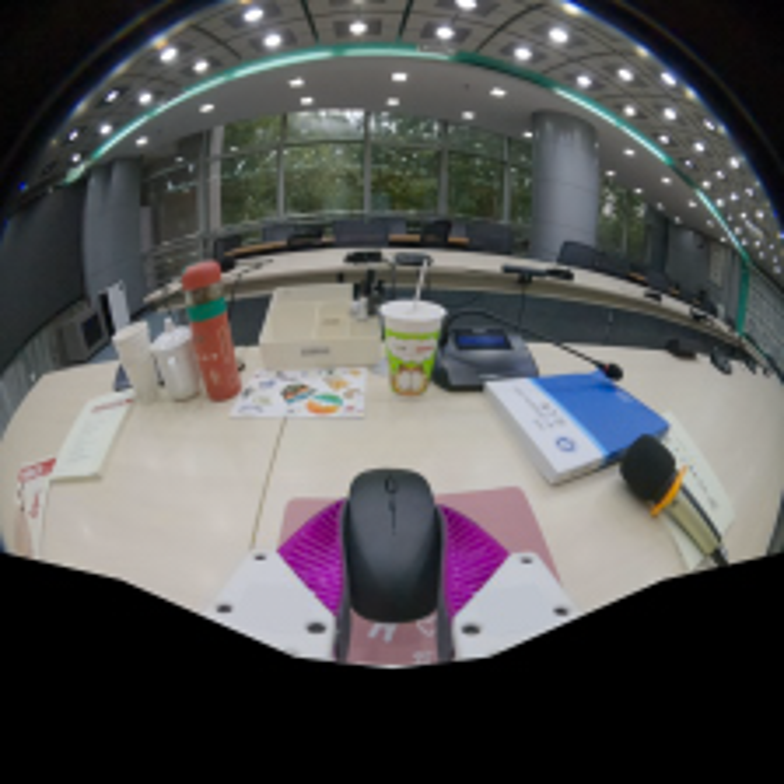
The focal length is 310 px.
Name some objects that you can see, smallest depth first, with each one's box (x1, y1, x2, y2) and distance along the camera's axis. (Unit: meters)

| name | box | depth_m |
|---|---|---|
| pink mouse pad | [280, 486, 560, 665] | 0.290 |
| red bottle | [182, 262, 242, 402] | 0.356 |
| blue and white book | [483, 371, 668, 483] | 0.376 |
| white ceramic mug | [150, 318, 200, 402] | 0.391 |
| white paper cup | [112, 322, 158, 402] | 0.394 |
| white paper cup | [382, 301, 444, 396] | 0.400 |
| black conference microphone | [438, 308, 623, 382] | 0.460 |
| colorful sticker sheet | [231, 368, 368, 420] | 0.477 |
| beige box | [259, 284, 382, 371] | 0.556 |

